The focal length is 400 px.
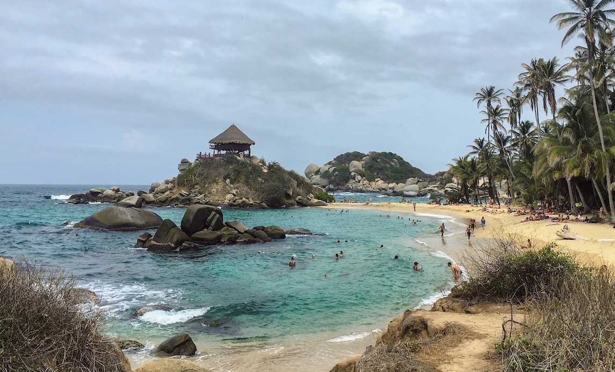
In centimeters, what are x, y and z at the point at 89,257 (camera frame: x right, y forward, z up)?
(-1480, 2867, -488)

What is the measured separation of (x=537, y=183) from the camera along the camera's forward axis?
46.1 m

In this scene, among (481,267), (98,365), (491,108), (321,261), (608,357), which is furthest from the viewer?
(491,108)

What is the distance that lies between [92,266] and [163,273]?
5068 millimetres

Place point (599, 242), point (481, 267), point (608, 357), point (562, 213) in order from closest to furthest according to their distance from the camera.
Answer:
point (608, 357) < point (481, 267) < point (599, 242) < point (562, 213)

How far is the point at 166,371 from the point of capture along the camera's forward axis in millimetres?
8352

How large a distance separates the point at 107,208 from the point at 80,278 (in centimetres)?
2447

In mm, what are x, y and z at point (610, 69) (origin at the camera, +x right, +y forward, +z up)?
(26064, 33114, 9950)

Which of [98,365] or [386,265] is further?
[386,265]

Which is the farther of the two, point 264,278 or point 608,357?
point 264,278

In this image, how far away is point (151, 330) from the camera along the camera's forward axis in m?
14.5

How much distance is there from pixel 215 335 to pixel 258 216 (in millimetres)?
49124

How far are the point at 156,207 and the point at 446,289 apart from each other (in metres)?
64.9

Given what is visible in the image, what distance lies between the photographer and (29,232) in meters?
40.8

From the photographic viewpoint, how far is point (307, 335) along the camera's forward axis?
46.1 feet

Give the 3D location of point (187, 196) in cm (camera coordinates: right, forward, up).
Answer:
(-2249, 7805, -207)

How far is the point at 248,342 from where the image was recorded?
44.2 ft

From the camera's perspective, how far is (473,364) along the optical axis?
7.01 metres

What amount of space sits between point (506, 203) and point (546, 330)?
76.5 meters

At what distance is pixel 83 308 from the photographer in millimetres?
8499

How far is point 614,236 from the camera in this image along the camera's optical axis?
24.1 meters

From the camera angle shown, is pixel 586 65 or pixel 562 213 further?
pixel 562 213

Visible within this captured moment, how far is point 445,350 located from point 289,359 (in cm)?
572
